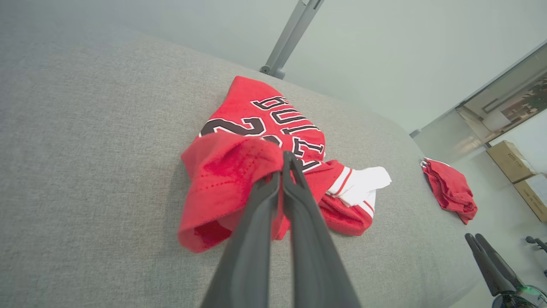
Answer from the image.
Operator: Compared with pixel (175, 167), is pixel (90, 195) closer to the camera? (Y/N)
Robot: Y
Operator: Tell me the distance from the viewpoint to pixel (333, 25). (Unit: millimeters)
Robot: It's 641 mm away.
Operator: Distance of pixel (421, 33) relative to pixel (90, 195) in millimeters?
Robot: About 944 mm apart.
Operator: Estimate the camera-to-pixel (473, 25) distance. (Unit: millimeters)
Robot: Maybe 684 mm.
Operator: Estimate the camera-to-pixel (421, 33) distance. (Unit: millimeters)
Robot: I'd estimate 687 mm.
